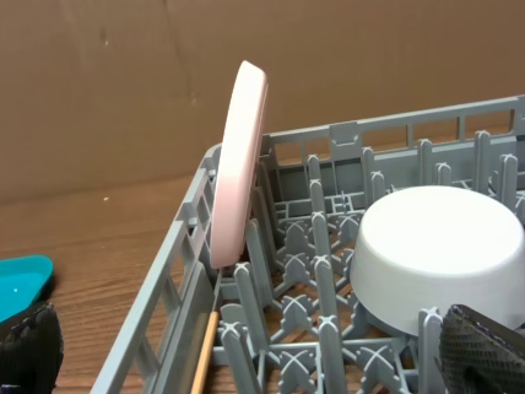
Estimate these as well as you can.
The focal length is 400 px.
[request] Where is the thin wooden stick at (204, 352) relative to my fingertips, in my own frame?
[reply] Left: 34 millimetres, down: 166 millimetres, forward: 140 millimetres
